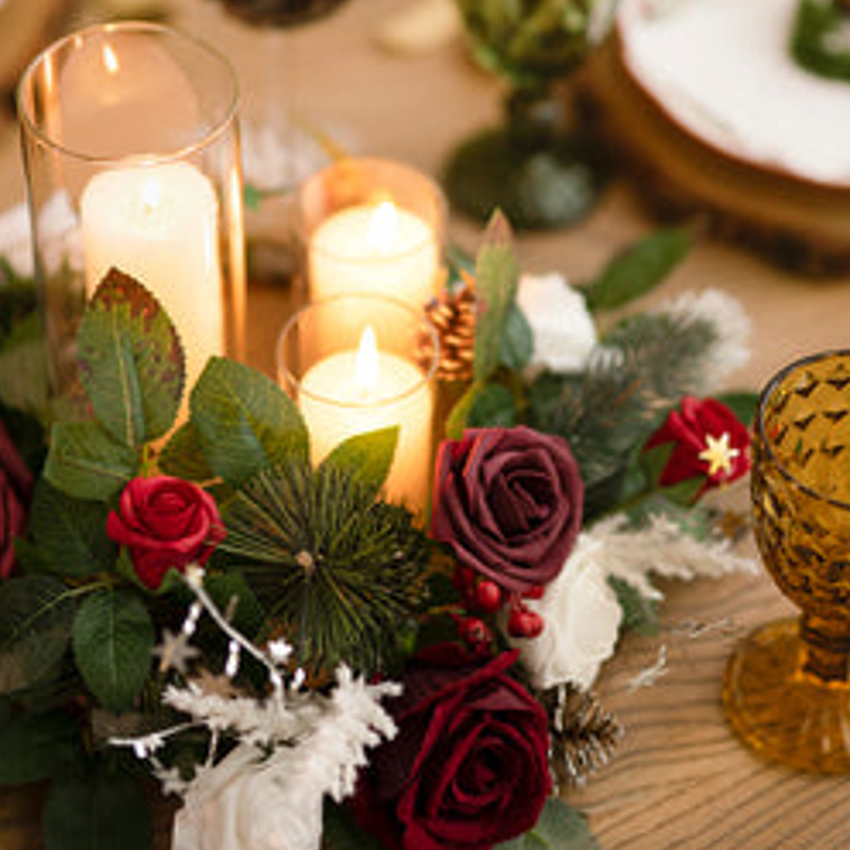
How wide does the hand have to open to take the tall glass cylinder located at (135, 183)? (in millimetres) 77 mm
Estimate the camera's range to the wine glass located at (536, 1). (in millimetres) 1296 mm
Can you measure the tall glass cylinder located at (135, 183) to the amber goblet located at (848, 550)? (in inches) 10.8 in
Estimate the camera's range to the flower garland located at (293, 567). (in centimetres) 107.4 cm
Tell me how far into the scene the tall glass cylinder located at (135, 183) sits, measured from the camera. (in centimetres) 112.0 cm
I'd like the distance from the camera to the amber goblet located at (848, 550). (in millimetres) 1070 mm
